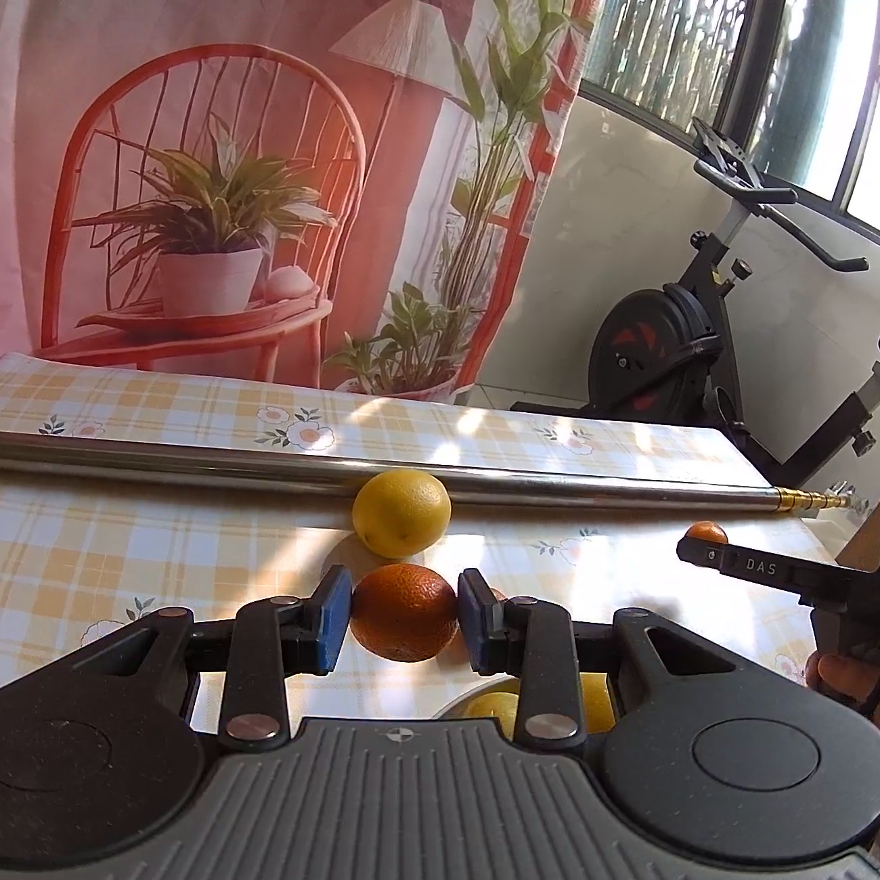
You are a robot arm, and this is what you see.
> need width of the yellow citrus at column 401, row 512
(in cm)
6.0 centimeters
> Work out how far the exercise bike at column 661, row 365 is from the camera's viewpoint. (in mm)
1185 millimeters
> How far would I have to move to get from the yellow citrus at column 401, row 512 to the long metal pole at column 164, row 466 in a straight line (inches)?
6.1 inches
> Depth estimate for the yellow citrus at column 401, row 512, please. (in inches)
11.5 inches
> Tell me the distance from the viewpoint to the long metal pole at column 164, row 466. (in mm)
303 millimeters
